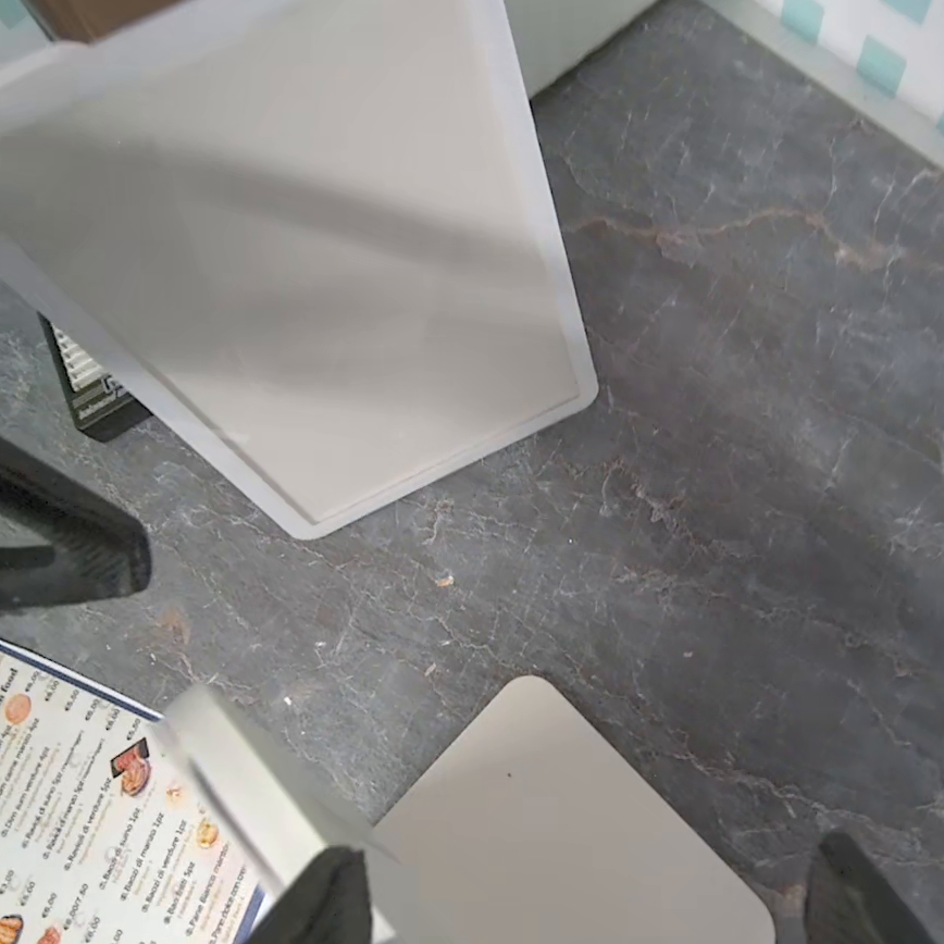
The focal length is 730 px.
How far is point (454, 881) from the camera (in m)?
0.32
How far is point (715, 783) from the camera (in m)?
0.32
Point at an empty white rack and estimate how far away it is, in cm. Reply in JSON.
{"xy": [284, 230], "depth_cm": 23.9}
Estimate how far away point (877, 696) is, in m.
0.32
